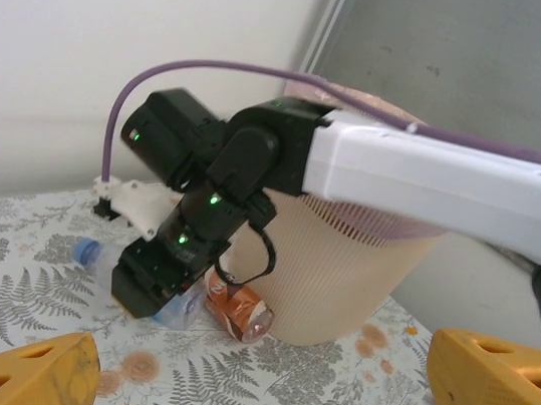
- the point at (x=459, y=245) z-depth: 77 cm
- the point at (x=133, y=401) minus the point at (x=51, y=372) depth: 32 cm
- the point at (x=251, y=320) depth value: 47 cm
- more remote of the point at (x=377, y=337) and the point at (x=423, y=90): The point at (x=423, y=90)
